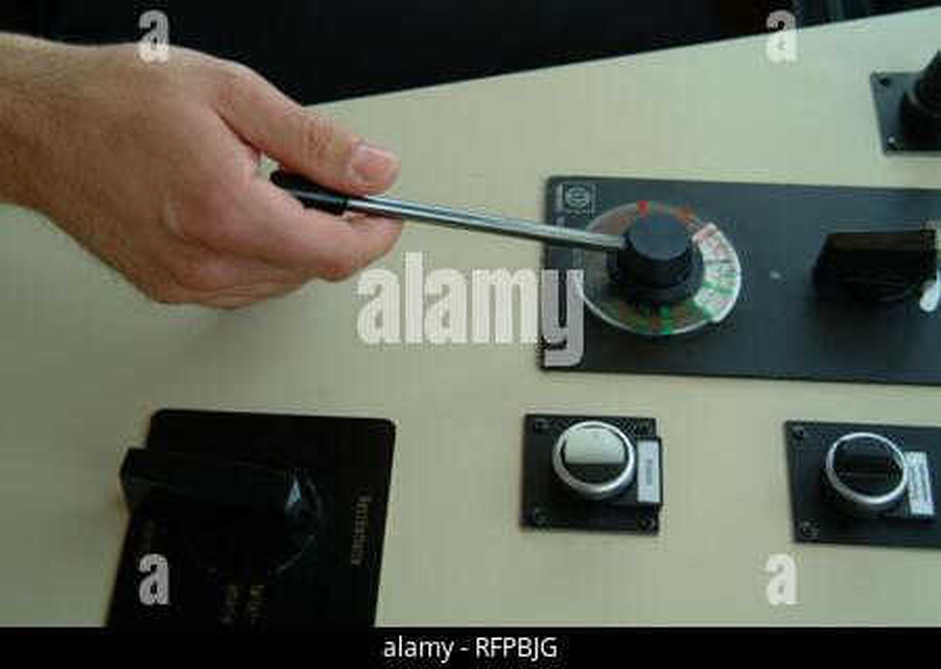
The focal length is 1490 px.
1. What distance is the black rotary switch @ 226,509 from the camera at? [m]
0.503 m
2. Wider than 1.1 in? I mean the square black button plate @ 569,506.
yes
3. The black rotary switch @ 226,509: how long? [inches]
2.8 in
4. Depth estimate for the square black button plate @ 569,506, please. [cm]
52.0 cm
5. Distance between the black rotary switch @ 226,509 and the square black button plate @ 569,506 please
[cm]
11.8 cm
